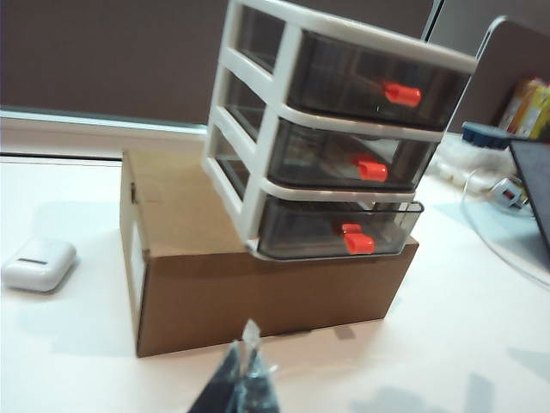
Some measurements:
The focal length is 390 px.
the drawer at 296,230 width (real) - 0.041 m.
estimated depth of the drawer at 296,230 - 0.275 m.
